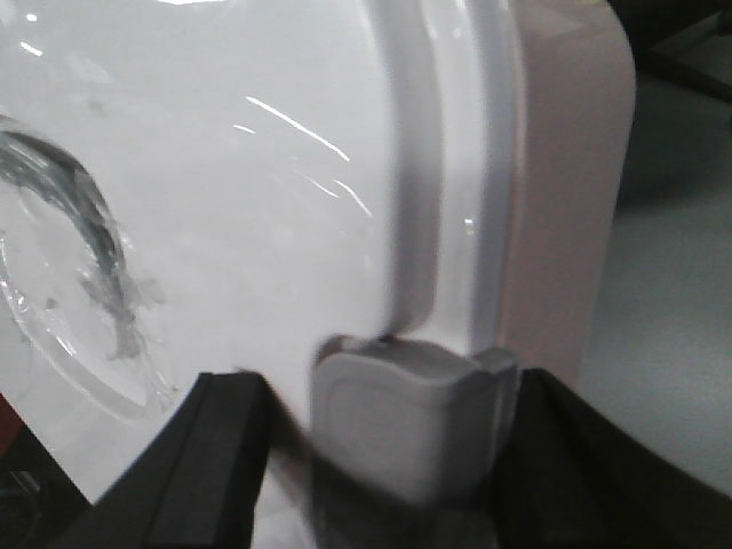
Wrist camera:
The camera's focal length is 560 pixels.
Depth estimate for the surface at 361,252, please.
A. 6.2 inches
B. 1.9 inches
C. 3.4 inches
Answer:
C.
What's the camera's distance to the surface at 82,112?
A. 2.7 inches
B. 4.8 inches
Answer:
B.
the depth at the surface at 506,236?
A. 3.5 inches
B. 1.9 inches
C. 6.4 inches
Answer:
A.
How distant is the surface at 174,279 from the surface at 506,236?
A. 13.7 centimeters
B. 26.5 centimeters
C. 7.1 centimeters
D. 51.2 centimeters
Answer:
C.
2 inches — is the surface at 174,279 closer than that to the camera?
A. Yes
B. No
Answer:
B.
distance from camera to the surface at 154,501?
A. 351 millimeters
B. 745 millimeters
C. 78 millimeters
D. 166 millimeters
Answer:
C.
